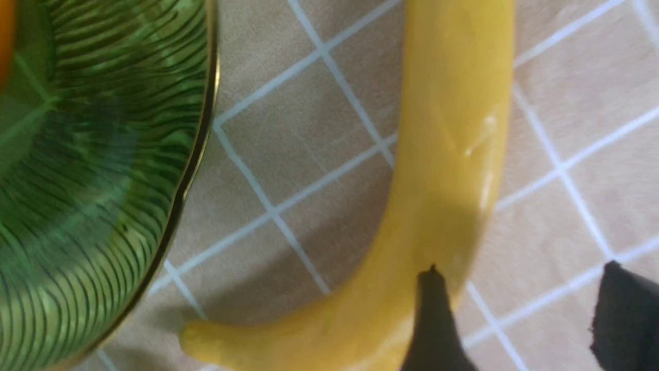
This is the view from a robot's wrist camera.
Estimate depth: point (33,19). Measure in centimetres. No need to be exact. Close to 17 cm.
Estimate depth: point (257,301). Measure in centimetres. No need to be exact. Close to 18 cm.
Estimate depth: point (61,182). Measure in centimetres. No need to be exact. Close to 18 cm.
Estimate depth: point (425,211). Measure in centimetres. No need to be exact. Close to 14 cm.
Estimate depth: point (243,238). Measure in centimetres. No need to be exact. Close to 18 cm.
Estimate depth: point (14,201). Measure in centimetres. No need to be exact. Close to 18 cm.
